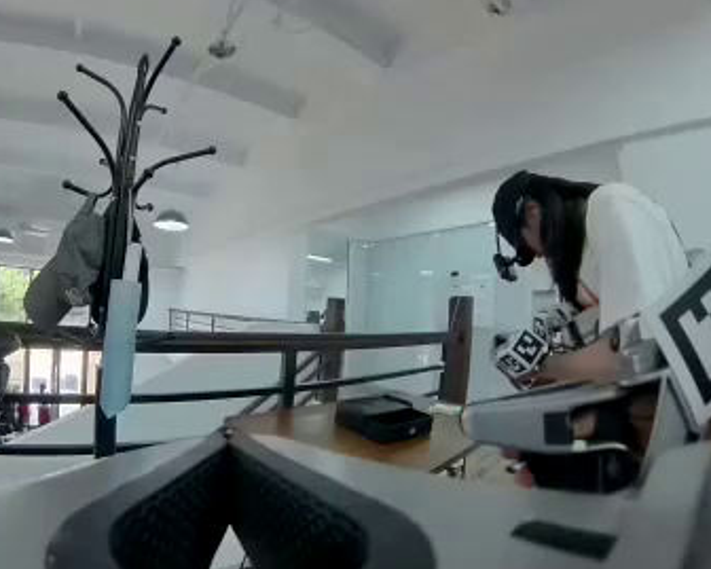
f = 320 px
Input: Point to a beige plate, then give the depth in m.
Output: I don't see a beige plate.
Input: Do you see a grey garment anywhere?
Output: Yep.
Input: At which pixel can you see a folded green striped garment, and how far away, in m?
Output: This photo doesn't show any folded green striped garment.
